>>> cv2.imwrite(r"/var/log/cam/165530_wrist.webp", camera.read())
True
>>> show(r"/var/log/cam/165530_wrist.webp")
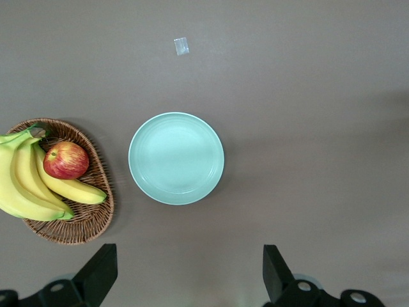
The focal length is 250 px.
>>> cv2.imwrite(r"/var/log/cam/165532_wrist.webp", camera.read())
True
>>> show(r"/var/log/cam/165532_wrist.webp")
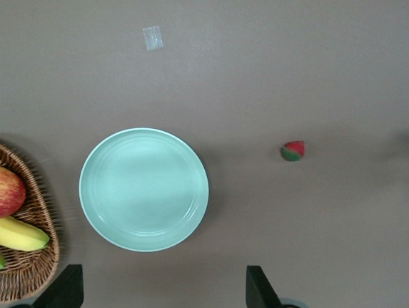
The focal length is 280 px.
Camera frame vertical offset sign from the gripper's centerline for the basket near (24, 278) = down
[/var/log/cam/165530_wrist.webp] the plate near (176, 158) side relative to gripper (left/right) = left
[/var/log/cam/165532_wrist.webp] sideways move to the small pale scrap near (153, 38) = 3.3 cm to the left
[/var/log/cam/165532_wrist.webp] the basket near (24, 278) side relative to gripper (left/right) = left
